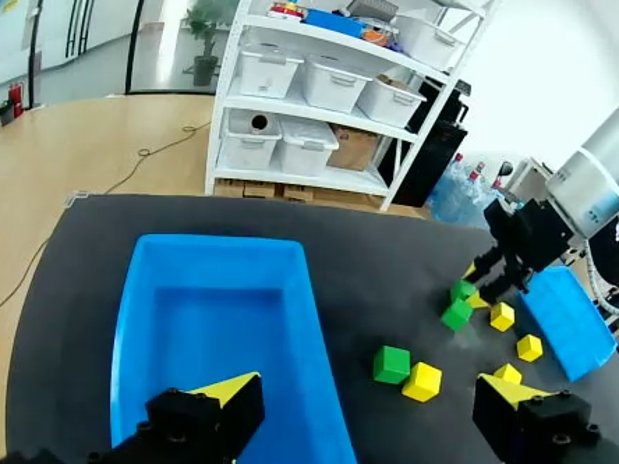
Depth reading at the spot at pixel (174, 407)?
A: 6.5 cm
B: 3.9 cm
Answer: A
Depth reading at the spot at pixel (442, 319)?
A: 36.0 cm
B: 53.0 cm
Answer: A
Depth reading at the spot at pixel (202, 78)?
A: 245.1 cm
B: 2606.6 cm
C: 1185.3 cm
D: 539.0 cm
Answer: A
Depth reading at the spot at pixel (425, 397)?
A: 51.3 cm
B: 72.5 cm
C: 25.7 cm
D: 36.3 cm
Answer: C
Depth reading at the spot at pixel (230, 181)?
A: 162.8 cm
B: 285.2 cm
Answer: A
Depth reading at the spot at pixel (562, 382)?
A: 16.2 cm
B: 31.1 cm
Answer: B
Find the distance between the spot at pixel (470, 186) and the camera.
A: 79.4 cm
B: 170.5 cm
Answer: B
